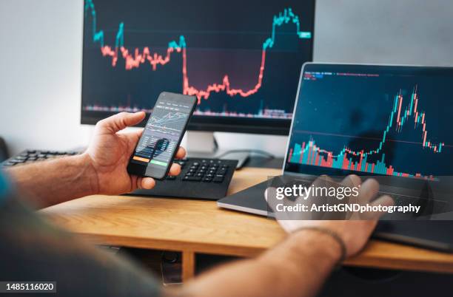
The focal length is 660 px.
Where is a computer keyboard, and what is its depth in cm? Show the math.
Position in the image: (196, 179)
Opposite edges: (131, 193), (234, 171)
Apparent span = sqrt((234 - 131)^2 + (193 - 171)^2) = 105 px
Actual span ≈ 17.1 cm
Depth = focal length * actual span / apparent span = 660 * 17.1 / 105 = 107.5 cm
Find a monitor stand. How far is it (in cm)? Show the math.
Position in the image: (211, 148)
Opposite edges: (187, 140), (246, 160)
Apparent span = sqrt((246 - 187)^2 + (160 - 140)^2) = 62 px
Actual span ≈ 12.8 cm
Depth = focal length * actual span / apparent span = 660 * 12.8 / 62 = 136.3 cm
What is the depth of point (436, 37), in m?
1.314
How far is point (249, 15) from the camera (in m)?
1.233
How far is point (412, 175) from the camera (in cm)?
102.7
